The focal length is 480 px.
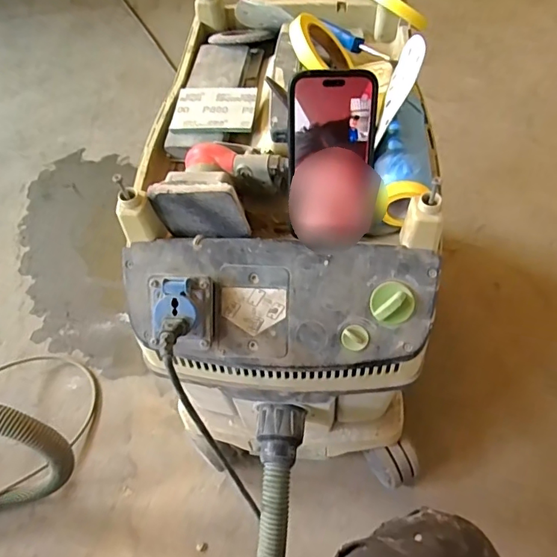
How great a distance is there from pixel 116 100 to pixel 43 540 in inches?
44.51

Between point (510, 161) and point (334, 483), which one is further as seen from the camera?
point (510, 161)

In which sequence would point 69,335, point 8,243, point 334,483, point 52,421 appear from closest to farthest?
point 334,483 < point 52,421 < point 69,335 < point 8,243

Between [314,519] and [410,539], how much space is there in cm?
48.2

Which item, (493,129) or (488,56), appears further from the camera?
(488,56)

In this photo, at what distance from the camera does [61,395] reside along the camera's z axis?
92.9cm

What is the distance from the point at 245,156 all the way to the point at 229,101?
14.2 cm

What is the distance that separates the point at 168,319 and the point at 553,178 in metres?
1.035

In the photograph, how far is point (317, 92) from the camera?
0.438 meters

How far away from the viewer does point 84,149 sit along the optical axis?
1.287 metres

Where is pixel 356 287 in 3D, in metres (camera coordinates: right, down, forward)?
(0.079, 0.009, 0.484)

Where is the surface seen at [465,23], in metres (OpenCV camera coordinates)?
(0.594, -0.810, 1.525)

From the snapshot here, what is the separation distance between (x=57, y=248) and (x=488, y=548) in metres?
1.067

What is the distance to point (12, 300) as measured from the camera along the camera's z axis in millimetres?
1050

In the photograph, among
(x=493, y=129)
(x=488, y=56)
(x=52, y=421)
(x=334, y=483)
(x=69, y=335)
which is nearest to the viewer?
(x=334, y=483)

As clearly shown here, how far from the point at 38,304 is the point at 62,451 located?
16.70 inches

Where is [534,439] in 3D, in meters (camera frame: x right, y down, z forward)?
(0.431, 0.271, 0.811)

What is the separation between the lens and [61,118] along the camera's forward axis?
1.345 metres

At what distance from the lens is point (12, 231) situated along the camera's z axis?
45.10 inches

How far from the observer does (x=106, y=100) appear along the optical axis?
139.3cm

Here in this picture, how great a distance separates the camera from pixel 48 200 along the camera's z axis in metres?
1.209

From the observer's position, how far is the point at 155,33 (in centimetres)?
166.4

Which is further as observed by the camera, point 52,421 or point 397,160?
point 52,421
